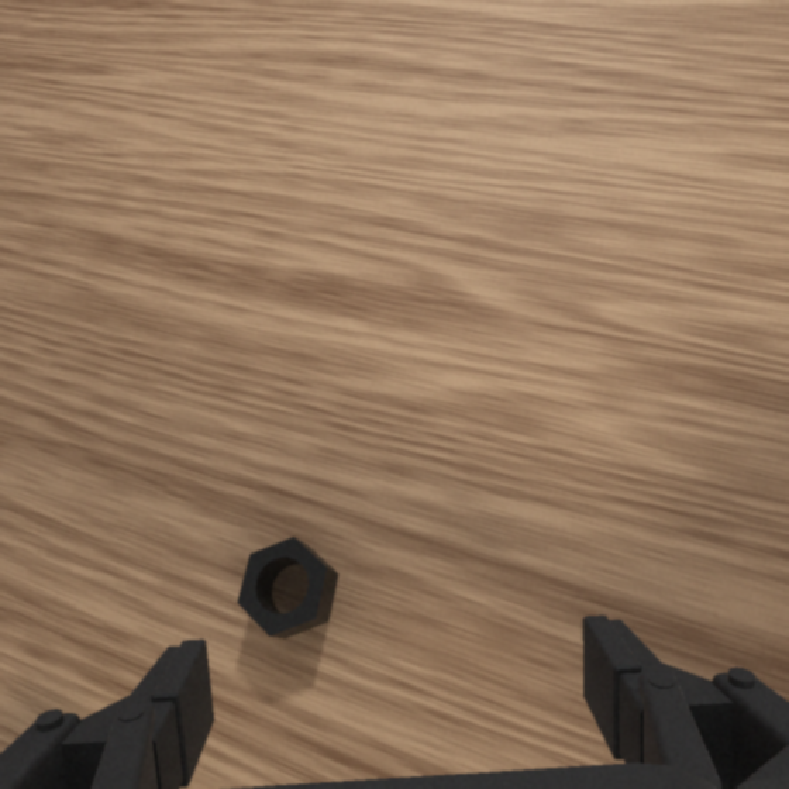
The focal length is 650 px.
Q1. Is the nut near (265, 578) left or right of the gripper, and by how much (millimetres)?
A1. About 40 mm to the left, I think.

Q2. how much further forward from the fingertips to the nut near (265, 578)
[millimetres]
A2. I'd say 56 mm.

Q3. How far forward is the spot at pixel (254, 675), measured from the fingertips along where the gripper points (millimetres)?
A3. Something like 48 mm.

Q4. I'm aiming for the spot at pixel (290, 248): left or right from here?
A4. I'd say left.

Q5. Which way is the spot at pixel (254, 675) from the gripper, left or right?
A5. Confirmed: left.

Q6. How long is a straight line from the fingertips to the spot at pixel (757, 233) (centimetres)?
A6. About 18.9 cm.

